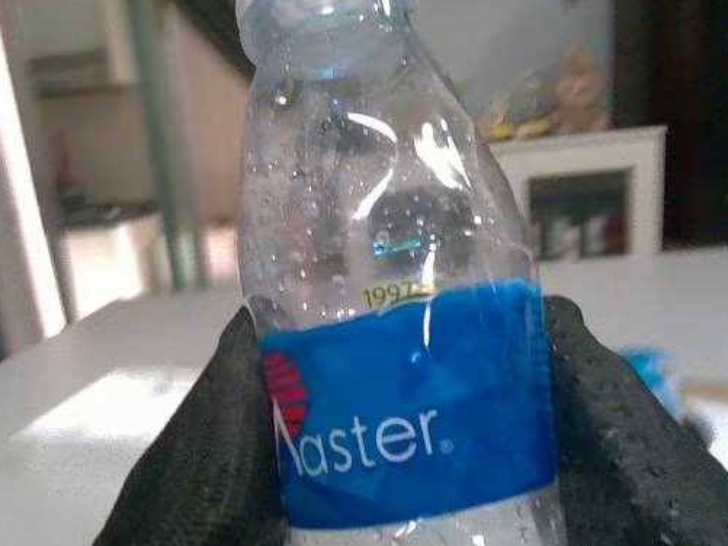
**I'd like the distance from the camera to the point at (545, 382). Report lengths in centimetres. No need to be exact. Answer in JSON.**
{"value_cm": 8}

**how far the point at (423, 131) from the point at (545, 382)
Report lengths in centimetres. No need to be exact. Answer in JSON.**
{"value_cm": 4}

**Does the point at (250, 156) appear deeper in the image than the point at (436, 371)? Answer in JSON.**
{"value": true}

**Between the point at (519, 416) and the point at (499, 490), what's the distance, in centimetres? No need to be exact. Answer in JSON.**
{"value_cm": 1}

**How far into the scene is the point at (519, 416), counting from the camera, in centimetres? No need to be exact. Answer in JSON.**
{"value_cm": 7}

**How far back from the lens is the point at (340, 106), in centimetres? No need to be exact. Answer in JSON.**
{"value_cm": 8}

